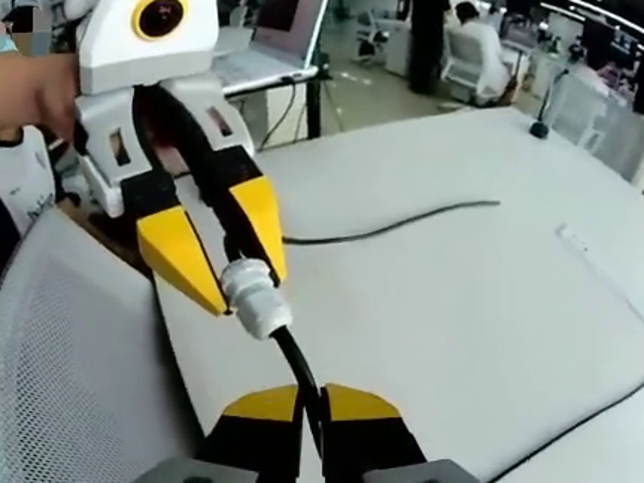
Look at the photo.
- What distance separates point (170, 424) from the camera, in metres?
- 0.24 metres
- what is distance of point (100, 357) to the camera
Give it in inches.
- 9 inches
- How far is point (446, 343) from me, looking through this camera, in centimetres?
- 30 centimetres
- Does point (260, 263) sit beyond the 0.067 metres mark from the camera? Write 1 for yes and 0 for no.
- 1
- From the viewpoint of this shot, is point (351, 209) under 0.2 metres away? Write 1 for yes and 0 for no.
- 0
